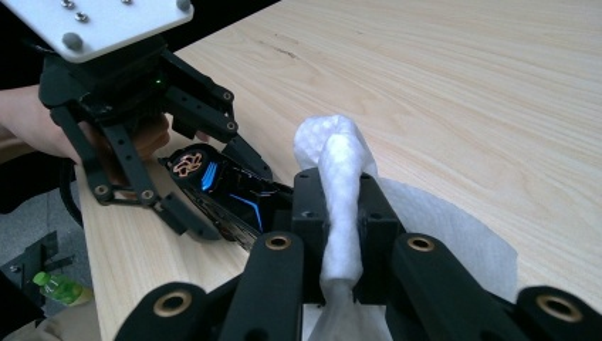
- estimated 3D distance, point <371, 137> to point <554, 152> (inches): 5
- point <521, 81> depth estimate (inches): 10
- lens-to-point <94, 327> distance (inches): 12
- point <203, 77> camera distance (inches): 8
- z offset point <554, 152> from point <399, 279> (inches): 5
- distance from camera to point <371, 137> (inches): 9
